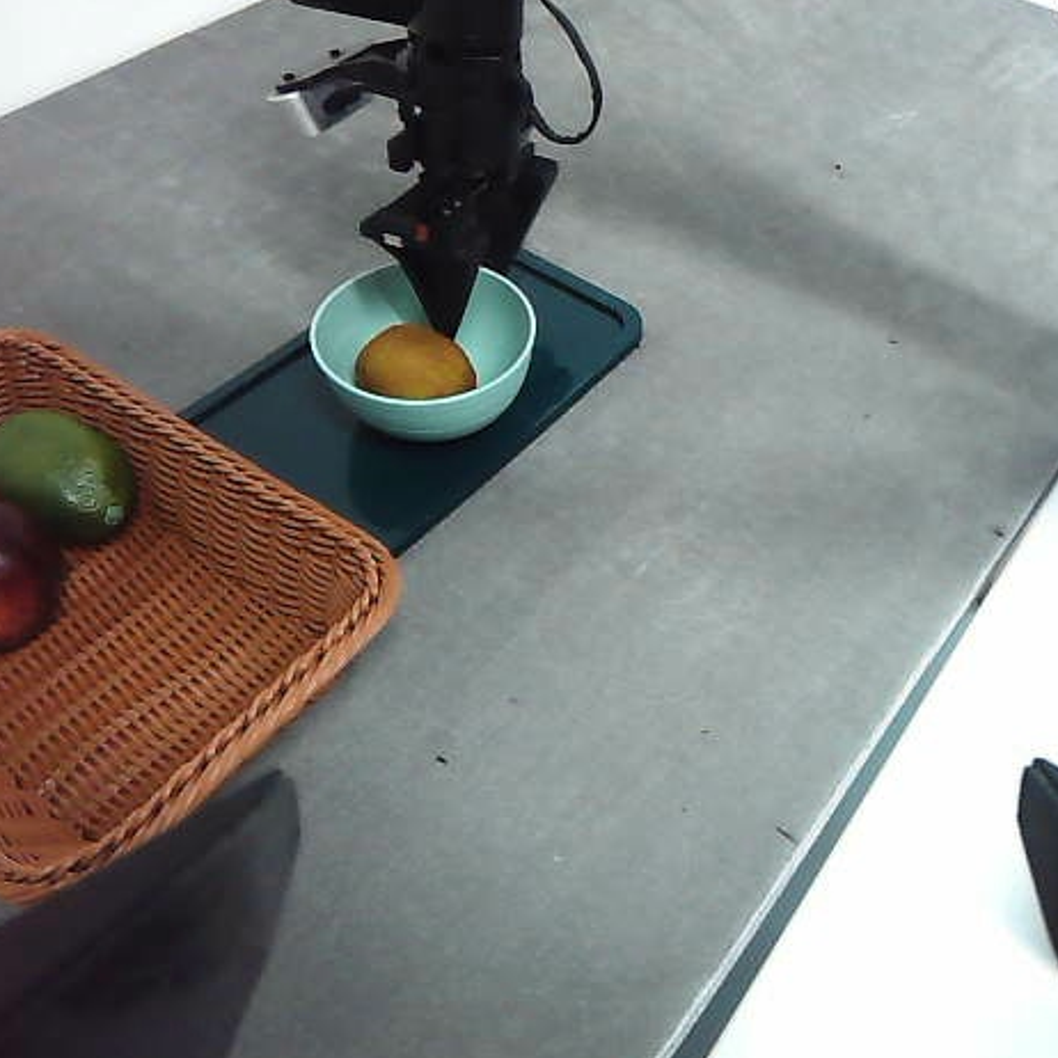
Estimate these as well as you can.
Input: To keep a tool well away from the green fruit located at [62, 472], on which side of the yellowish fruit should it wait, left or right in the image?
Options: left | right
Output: right
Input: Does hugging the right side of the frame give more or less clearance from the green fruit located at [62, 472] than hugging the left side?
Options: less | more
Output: more
